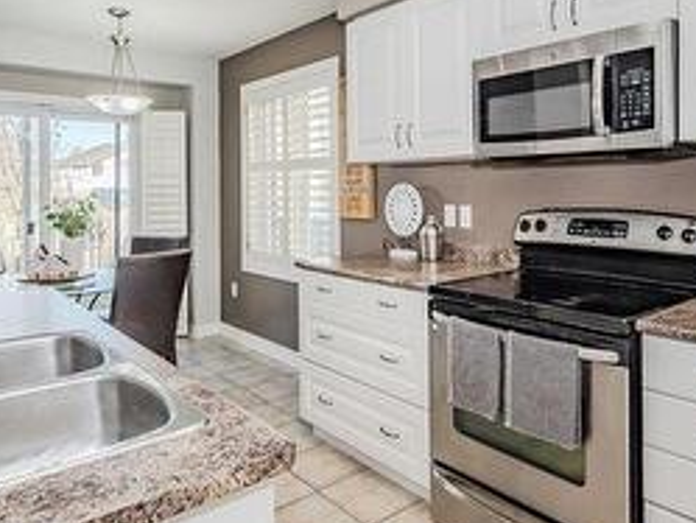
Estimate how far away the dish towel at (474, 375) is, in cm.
199.0
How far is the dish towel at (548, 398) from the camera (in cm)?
178.2
